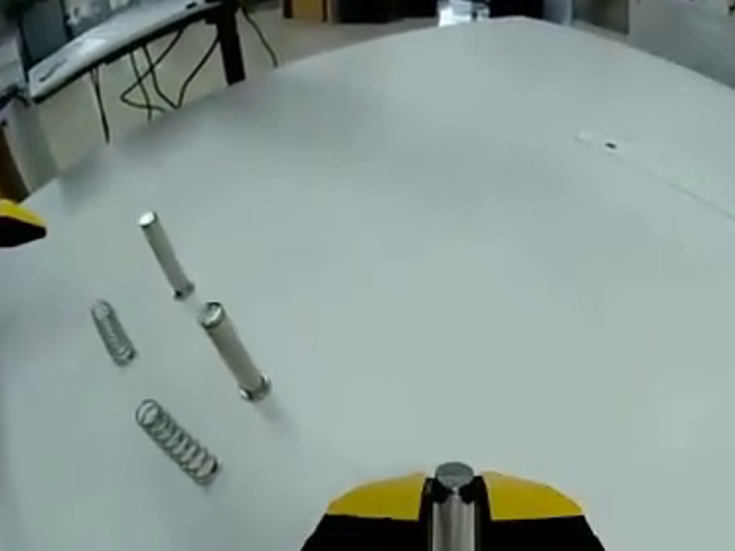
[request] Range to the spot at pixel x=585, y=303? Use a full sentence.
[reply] Looking through the camera, the spot at pixel x=585, y=303 is about 21.4 cm away.
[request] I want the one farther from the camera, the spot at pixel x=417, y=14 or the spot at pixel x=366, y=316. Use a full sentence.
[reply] Comparing the spot at pixel x=366, y=316 and the spot at pixel x=417, y=14, the more distant object is the spot at pixel x=417, y=14.
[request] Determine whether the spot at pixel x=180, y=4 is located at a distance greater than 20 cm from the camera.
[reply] Yes.
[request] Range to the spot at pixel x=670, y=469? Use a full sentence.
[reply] The spot at pixel x=670, y=469 is at a depth of 13.7 cm.
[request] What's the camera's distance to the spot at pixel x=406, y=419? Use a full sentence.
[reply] The camera is separated from the spot at pixel x=406, y=419 by 17.9 cm.
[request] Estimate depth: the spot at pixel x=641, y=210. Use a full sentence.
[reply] The spot at pixel x=641, y=210 appears at a camera distance of 27.3 cm.
